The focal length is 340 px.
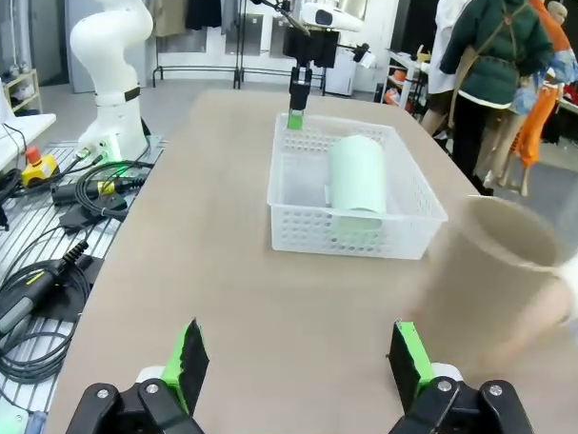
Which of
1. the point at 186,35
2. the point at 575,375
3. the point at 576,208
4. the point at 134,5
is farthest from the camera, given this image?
the point at 186,35

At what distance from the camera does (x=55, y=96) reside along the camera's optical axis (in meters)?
3.25

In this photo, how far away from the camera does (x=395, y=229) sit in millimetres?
384

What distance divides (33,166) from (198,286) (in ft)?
2.10

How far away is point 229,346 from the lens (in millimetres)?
302

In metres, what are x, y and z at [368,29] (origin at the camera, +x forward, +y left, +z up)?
(3.299, -0.839, 2.027)

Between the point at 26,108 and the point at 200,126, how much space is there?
9.623 feet

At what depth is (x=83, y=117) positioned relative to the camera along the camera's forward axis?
272.7 cm

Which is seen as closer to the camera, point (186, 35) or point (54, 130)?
point (54, 130)

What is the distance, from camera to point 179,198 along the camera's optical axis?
0.48m

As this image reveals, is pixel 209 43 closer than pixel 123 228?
No

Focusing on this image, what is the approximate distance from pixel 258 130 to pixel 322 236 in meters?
0.37

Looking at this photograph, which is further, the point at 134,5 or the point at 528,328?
the point at 134,5

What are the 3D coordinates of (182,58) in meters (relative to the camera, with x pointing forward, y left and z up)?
(3.522, 1.212, 1.799)

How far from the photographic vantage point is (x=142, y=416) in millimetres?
86

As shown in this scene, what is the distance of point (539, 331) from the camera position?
33.1 centimetres

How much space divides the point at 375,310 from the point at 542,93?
2.50 m

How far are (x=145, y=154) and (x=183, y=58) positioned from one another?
10.680 ft

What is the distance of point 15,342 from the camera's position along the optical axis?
39.1 cm

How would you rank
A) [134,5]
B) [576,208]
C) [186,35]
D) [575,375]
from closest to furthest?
[575,375], [134,5], [576,208], [186,35]

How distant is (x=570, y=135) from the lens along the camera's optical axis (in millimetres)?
3784

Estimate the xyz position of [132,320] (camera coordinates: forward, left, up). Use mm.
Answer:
(311, 156, -102)

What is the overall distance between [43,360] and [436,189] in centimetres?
69.5
